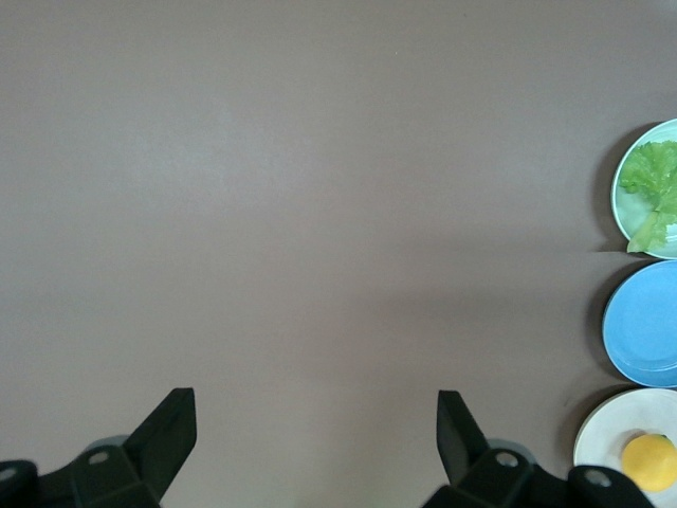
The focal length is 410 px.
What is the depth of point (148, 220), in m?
0.608
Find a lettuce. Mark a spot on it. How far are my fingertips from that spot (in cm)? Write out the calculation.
Where the fingertips would meet: at (316, 413), depth: about 16.4 cm
Lettuce: at (647, 175), depth: about 57.1 cm
Forward = object depth - fingertip depth = 57.1 - 16.4 = 40.7 cm
Right of the fingertips: about 44.0 cm
Down from the fingertips: about -17.9 cm
Straight-line distance = sqrt(forward^2 + right^2 + down^2) = sqrt(40.7^2 + 44.0^2 + (-17.9)^2) = 62.6 cm
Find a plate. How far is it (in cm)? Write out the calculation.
Pixel: (640, 314)
Opposite edges: (639, 270), (639, 383)
Span in pixels = 383 - 270 = 113 px
True span: about 17.6 cm
Depth = focal length * true span / span in pixels = 410 * 17.6 / 113 = 63.9 cm
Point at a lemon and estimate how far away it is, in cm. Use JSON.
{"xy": [650, 455], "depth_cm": 61.6}
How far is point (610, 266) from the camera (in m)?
0.616
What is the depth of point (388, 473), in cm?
66.6
